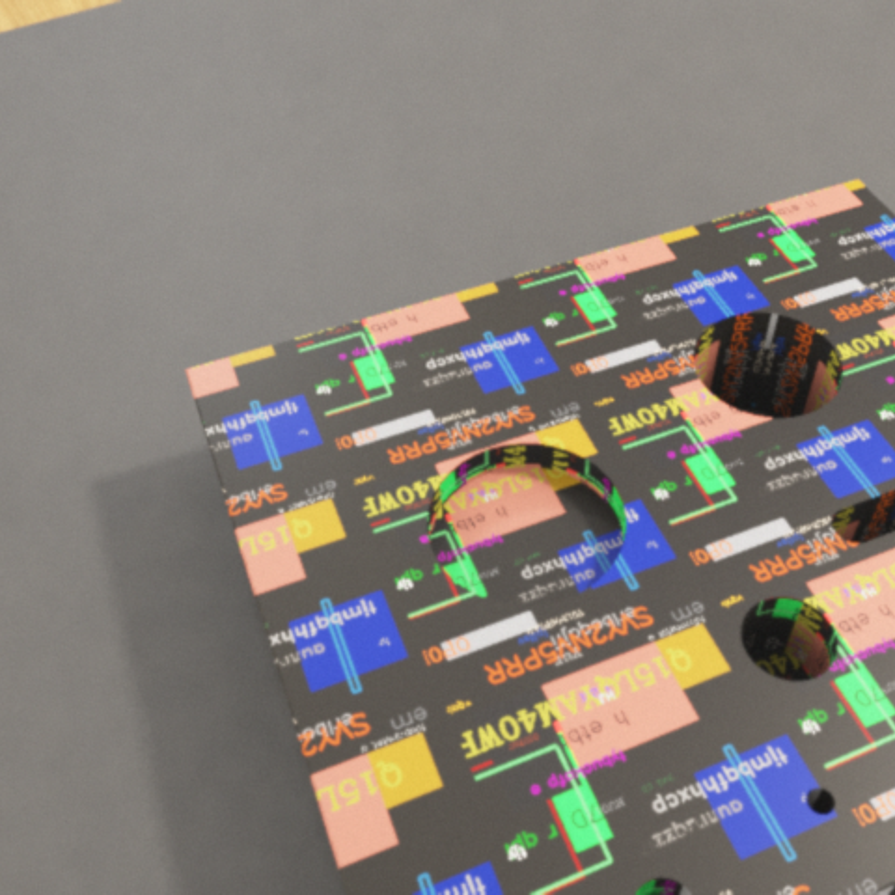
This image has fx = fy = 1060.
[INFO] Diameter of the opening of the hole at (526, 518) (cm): 4.7 cm
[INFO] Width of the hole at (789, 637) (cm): 2.1 cm
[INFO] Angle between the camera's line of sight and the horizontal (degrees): 50 degrees
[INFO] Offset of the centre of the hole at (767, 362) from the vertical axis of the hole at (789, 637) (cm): 8.3 cm
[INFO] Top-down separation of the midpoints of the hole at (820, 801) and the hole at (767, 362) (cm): 11.9 cm
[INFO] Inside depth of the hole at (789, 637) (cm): 2.3 cm
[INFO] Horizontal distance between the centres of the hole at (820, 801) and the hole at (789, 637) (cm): 3.6 cm
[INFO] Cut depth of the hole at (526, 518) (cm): 1.0 cm
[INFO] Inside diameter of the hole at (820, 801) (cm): 0.5 cm
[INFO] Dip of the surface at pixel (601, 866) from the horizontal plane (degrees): 0 degrees
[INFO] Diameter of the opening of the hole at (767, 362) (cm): 3.9 cm
